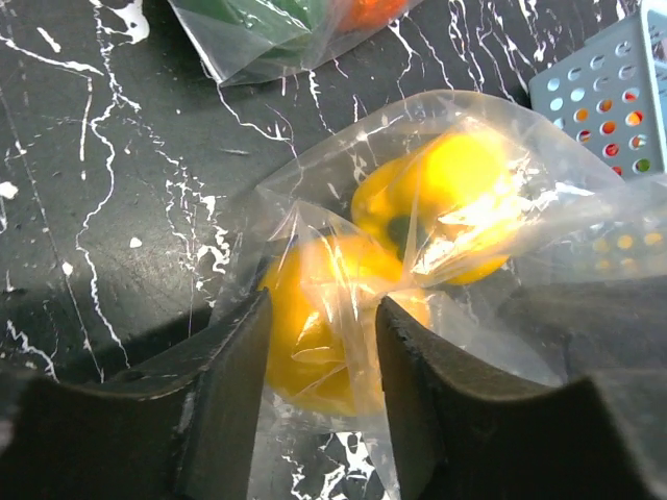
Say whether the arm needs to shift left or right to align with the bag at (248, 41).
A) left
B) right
A)
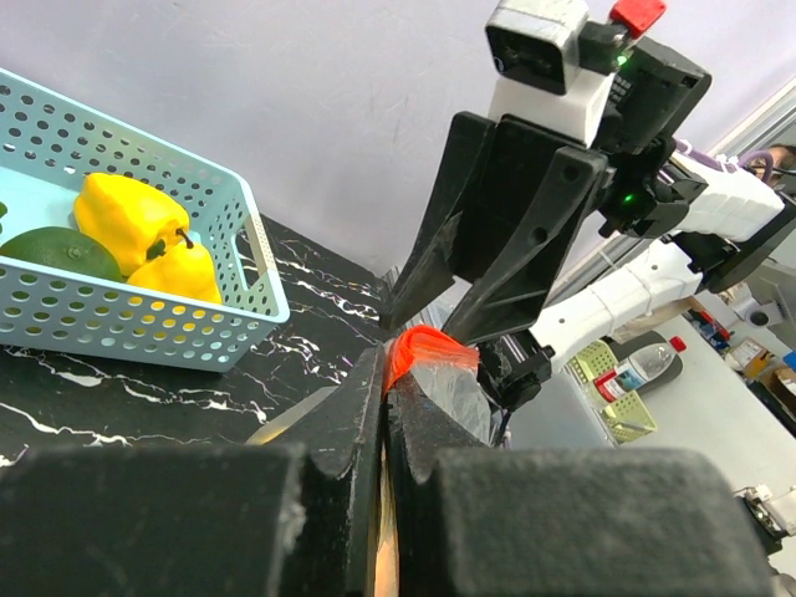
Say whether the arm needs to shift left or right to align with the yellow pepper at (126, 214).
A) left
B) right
A)
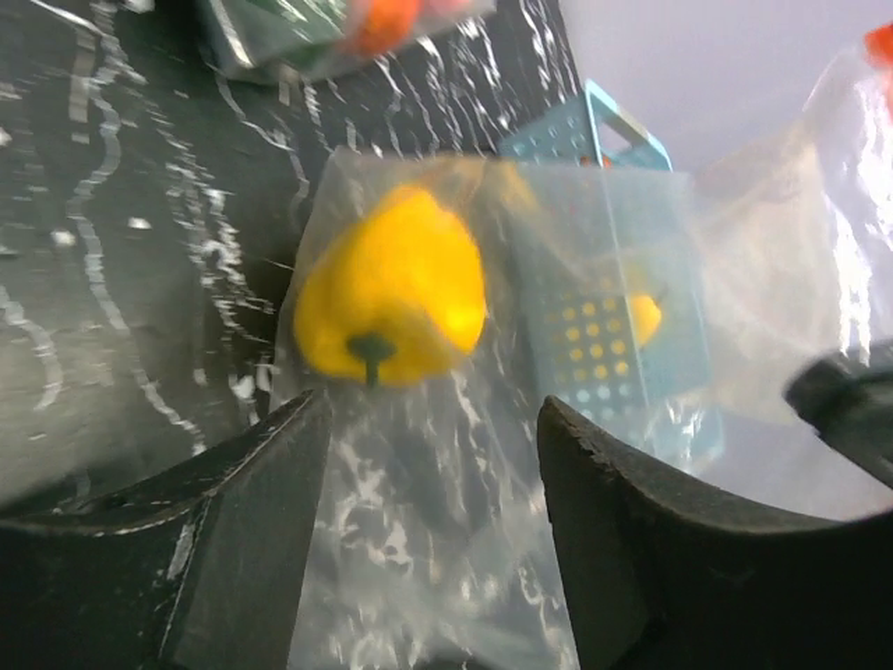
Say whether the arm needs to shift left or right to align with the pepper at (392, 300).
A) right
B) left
B)
